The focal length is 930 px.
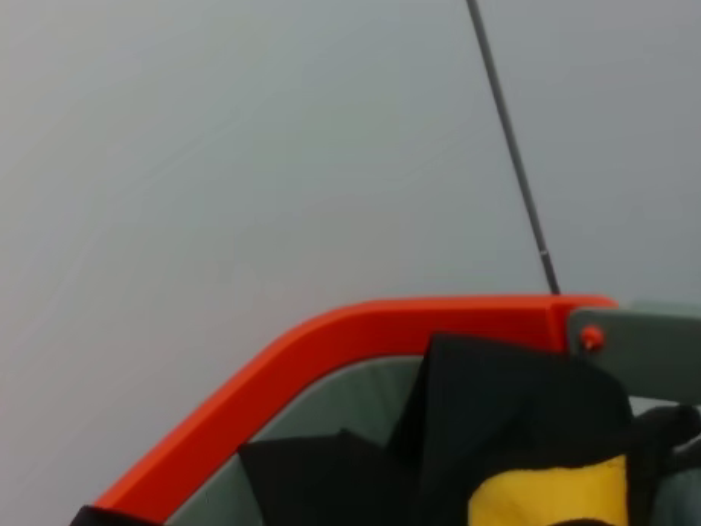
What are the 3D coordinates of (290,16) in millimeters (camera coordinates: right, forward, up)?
(-33, 506, 134)

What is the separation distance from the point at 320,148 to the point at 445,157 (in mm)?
93

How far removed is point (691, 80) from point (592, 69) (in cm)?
8.9

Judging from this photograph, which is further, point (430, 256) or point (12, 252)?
point (430, 256)

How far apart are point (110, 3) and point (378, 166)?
0.178 meters

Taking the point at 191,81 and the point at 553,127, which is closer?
the point at 191,81

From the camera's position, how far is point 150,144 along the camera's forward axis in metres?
0.456

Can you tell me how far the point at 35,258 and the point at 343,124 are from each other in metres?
0.193

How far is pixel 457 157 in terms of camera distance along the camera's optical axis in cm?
58.1

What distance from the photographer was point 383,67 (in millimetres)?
545

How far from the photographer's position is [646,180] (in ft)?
2.179

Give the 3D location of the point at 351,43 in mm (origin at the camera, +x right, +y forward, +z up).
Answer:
(0, 530, 124)

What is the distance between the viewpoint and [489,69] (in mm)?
590

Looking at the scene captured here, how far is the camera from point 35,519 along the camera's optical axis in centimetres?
42.1

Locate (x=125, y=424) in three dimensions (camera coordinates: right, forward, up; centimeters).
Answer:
(-11.0, 44.6, -7.9)

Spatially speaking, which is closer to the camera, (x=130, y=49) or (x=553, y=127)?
(x=130, y=49)

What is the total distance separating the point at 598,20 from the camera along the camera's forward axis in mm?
617

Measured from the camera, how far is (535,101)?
60.4 centimetres

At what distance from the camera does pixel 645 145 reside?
658 millimetres

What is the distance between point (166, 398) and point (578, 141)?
0.330m

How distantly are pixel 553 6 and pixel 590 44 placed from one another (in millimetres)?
39
